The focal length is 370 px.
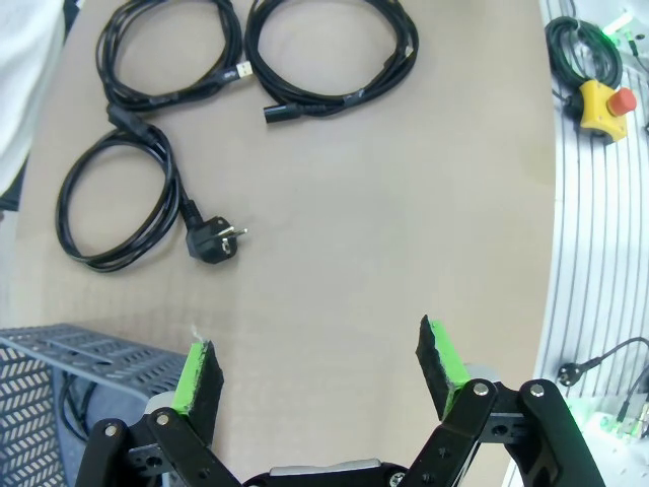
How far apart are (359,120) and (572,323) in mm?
424

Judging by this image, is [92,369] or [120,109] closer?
[92,369]

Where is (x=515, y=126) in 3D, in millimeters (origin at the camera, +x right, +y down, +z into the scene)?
(191, -123, 322)

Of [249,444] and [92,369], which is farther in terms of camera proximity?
[249,444]

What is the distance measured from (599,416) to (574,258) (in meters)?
0.26

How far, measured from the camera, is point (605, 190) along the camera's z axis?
1.496ft

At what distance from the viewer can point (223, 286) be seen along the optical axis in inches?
12.73

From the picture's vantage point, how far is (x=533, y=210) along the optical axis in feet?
1.04

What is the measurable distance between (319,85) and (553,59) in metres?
0.41

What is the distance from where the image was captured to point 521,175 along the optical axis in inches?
12.59

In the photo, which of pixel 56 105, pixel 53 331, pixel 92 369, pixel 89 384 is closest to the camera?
pixel 92 369

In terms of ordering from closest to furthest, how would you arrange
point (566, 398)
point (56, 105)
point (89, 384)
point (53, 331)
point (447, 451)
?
point (447, 451)
point (53, 331)
point (89, 384)
point (56, 105)
point (566, 398)

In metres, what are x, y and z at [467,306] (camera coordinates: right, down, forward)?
(0.130, 0.053, 0.316)

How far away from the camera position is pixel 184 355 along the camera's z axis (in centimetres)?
32.1

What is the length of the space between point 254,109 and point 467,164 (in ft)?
0.69

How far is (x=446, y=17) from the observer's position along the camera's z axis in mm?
328

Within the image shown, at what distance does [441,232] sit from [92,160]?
0.36 metres

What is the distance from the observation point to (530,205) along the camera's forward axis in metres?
0.32

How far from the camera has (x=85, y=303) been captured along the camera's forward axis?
327mm

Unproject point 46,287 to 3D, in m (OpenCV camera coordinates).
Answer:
(-0.316, 0.044, 0.330)

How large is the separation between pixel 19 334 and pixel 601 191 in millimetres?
748

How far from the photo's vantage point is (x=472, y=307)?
1.037 ft

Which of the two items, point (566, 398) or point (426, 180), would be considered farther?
point (566, 398)
